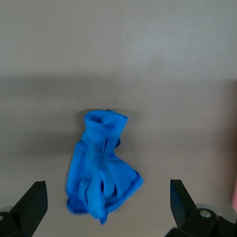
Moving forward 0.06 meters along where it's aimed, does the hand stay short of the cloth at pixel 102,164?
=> Yep
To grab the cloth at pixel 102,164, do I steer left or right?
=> Left
